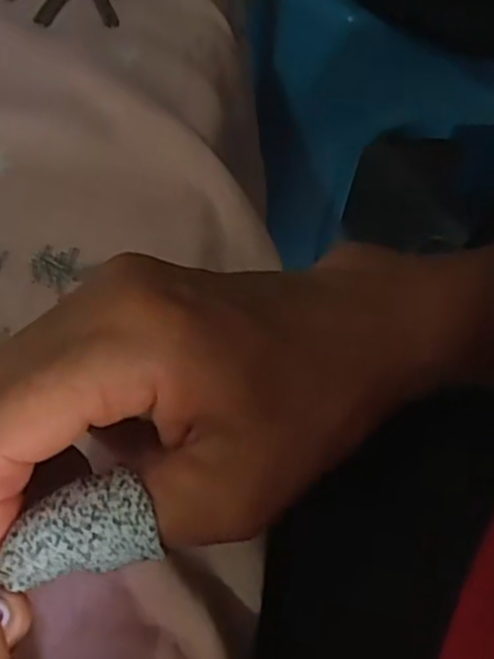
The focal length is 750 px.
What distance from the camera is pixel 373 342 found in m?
0.21

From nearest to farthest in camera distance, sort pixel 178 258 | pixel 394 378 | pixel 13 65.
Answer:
pixel 394 378 → pixel 178 258 → pixel 13 65

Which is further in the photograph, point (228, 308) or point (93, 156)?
point (93, 156)

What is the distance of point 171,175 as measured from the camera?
0.32 m

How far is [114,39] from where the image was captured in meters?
0.37

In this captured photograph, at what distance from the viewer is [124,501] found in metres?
0.19

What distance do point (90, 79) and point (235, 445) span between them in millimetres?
224

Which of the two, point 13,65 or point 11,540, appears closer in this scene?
point 11,540

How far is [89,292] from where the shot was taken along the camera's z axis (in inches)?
7.40

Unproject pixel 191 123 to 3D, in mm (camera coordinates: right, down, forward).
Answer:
(-26, -96, 348)

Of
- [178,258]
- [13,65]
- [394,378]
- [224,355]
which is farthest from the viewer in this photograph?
[13,65]

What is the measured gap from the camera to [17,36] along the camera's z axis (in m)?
0.37

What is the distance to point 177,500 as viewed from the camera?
18.9cm

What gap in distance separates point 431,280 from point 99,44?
22.5 centimetres

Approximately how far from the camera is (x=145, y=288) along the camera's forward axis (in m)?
0.18

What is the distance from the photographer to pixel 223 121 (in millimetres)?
366

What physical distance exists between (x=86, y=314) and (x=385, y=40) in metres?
0.32

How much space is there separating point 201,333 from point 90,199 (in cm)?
15.9

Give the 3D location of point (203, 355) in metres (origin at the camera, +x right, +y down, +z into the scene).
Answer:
(-0.010, 0.006, 0.181)

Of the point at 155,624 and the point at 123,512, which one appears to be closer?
the point at 123,512

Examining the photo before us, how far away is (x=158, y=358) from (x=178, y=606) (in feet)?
0.34

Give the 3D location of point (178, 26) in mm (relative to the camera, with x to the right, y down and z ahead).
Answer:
(-35, -153, 376)

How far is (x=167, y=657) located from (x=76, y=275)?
0.487 feet
